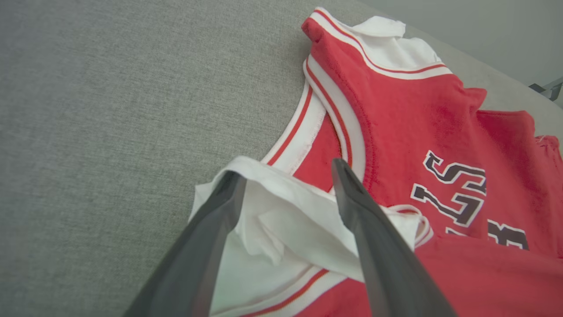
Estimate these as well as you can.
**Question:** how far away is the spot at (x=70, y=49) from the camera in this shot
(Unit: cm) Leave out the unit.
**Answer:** 13.3

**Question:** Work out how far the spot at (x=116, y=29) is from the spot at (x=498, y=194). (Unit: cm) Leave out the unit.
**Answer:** 35.8

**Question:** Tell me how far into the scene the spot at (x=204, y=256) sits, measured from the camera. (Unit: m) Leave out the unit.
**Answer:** 0.062

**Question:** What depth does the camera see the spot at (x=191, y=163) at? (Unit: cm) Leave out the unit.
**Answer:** 12.9

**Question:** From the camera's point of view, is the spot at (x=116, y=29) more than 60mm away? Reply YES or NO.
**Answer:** YES

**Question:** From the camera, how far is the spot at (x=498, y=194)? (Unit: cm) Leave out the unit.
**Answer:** 19.9

